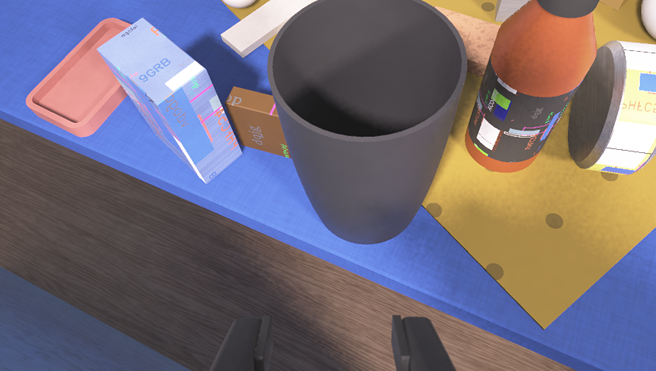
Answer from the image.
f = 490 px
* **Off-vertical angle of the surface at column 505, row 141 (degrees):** 0 deg
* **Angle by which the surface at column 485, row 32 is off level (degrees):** 0 deg
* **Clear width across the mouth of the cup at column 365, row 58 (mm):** 88 mm
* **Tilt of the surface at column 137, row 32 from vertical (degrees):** 90 deg
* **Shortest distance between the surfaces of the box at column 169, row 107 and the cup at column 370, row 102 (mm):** 57 mm
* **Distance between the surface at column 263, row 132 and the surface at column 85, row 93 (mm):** 176 mm
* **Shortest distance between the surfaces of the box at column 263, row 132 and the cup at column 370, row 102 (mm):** 23 mm
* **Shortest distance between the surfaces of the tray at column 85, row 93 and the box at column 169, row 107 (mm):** 49 mm
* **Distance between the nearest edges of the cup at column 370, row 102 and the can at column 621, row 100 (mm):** 99 mm
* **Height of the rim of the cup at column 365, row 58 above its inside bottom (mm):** 138 mm
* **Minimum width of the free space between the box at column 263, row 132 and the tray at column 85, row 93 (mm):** 116 mm
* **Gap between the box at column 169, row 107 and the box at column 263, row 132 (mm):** 5 mm
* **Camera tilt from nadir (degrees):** 28 deg
